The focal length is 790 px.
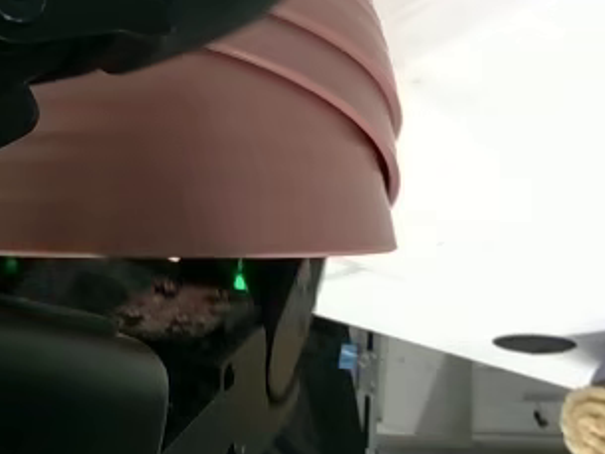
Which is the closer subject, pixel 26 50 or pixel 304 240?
pixel 26 50

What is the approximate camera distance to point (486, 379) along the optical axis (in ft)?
5.972

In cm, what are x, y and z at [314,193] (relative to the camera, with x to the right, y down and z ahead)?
(0.2, -0.6, 14.3)

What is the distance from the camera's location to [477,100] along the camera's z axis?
31.3 centimetres

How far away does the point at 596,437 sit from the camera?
0.562m

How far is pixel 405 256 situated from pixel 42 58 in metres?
0.429

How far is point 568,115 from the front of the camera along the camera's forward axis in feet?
1.056

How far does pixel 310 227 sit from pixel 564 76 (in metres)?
0.188

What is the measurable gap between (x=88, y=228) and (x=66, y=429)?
0.050 m

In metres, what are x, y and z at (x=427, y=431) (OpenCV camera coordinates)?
(0.276, 0.462, 1.896)

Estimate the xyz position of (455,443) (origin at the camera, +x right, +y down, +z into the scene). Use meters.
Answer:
(0.328, 0.473, 1.846)

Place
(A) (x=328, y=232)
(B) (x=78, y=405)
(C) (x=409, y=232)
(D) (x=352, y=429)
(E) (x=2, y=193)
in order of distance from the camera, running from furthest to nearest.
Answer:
(D) (x=352, y=429)
(C) (x=409, y=232)
(A) (x=328, y=232)
(E) (x=2, y=193)
(B) (x=78, y=405)

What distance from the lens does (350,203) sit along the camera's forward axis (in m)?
0.152

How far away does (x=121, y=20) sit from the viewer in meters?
0.091

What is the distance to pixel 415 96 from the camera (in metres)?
0.313

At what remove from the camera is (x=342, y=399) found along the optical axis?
1023 millimetres

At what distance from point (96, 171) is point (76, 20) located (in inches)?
1.60

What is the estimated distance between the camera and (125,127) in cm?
12.7

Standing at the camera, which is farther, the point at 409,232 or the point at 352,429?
the point at 352,429

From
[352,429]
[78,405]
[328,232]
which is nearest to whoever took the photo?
[78,405]

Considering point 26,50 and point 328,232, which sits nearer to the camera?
point 26,50
